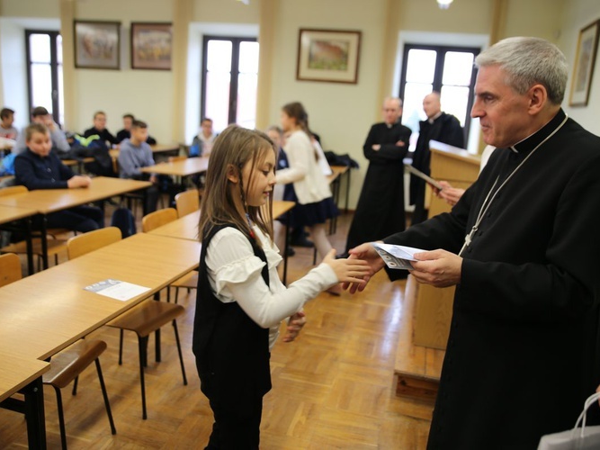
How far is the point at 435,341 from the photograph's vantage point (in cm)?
304

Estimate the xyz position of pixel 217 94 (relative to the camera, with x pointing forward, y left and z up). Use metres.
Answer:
(8.92, 1.47, 2.32)

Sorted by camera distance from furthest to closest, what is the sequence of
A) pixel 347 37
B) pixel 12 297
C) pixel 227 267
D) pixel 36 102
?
pixel 36 102 > pixel 347 37 > pixel 12 297 > pixel 227 267

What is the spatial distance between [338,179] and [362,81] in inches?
60.9

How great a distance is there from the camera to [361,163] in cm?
799

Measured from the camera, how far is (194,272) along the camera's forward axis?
349cm

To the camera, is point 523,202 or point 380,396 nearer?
point 523,202

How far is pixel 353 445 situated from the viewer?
7.77ft

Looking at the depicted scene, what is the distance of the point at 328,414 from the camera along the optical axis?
2610 mm

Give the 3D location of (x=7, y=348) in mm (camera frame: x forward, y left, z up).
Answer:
(1583, 930, -393)

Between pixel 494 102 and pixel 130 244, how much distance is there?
7.33 ft

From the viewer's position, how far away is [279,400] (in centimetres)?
270

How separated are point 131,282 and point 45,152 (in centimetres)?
277

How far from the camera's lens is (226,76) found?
29.0 ft

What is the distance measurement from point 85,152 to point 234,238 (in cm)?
634

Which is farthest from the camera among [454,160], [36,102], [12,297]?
[36,102]

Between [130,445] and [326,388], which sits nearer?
[130,445]

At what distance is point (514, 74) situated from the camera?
121cm

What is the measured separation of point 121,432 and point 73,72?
7996 millimetres

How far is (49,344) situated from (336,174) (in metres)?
5.28

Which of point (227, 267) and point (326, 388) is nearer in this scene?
point (227, 267)

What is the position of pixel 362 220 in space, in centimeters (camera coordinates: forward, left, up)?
(497, -61, 4)

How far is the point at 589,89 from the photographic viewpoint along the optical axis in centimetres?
482
